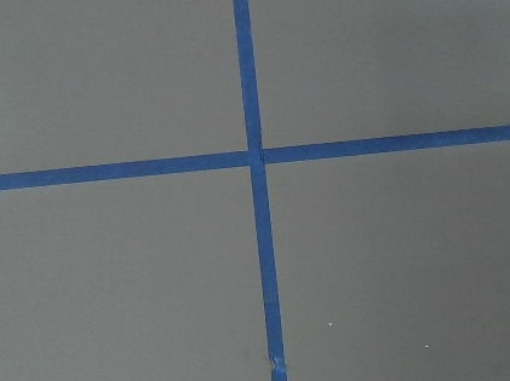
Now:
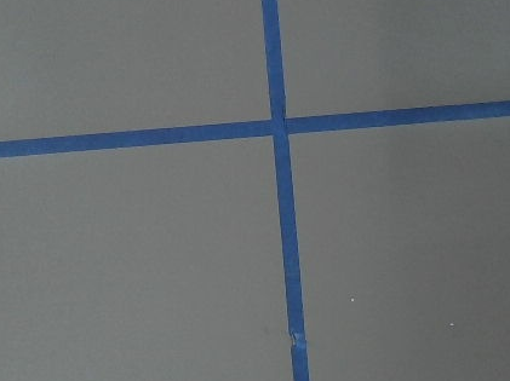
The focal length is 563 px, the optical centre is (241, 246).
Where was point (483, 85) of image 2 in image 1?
[453, 113]
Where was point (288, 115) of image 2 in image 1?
[264, 146]
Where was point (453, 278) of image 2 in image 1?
[428, 301]
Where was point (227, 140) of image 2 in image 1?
[205, 171]
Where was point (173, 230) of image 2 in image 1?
[155, 259]
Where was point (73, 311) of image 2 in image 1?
[58, 339]
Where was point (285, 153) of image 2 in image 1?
[262, 182]
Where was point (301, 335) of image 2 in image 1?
[280, 359]
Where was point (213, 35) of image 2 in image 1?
[191, 70]
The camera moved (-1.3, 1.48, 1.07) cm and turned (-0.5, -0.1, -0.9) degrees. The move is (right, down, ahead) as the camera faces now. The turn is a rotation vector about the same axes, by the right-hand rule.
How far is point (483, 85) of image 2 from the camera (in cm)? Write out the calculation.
In image 1: (453, 113)
Lens distortion: small
With the camera's turn undone = (453, 113) rotated by (0.5, 0.1, 0.9) degrees = (457, 111)
Parallax in x = 457 - 483 = -26 px
Pixels from centre = 457 - 241 = 216 px
Depth = (focal length * move right - pixels from centre * move ahead) / parallax = (563 * (-1.3) - 216 * 1.07) / (-26) = (-731.9 - 231.12) / (-26) = -963.02 / (-26) = 37.0 cm
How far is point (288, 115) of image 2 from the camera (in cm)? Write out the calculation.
In image 1: (264, 146)
Lens distortion: small
With the camera's turn undone = (264, 146) rotated by (0.5, 0.1, 0.9) degrees = (267, 141)
Parallax in y = 141 - 115 = 26 px
Pixels from centre = 141 - 246 = -105 px
Depth = (focal length * move down - pixels from centre * move ahead) / parallax = (563 * 1.48 - (-105) * 1.07) / 26 = (833.24 - (-112.35)) / 26 = 945.59 / 26 = 36.4 cm
